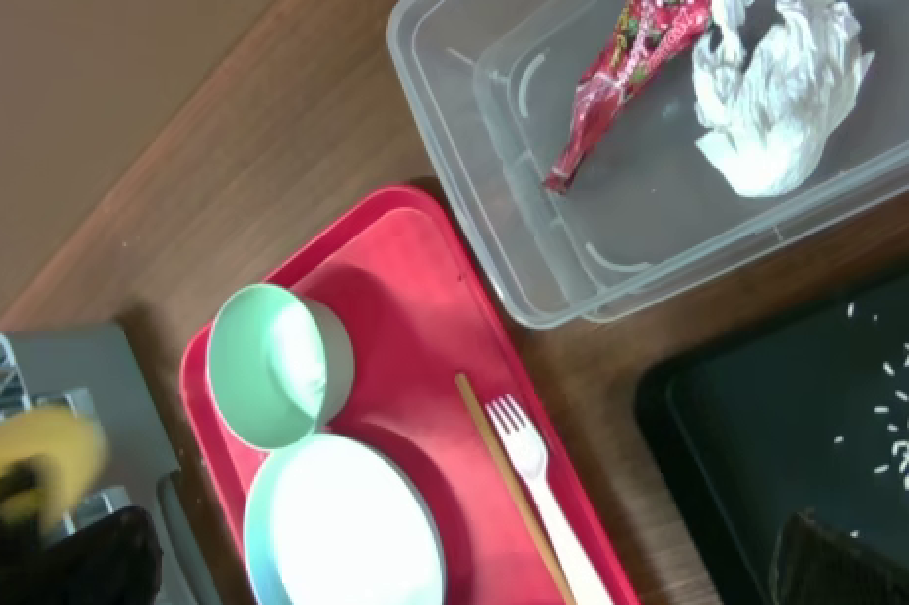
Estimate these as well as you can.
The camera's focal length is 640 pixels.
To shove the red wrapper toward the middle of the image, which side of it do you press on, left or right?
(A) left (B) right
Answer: B
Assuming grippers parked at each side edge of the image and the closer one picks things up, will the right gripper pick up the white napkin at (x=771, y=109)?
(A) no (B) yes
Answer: B
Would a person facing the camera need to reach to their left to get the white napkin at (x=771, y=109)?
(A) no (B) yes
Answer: B
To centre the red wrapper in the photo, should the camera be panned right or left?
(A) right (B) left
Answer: A
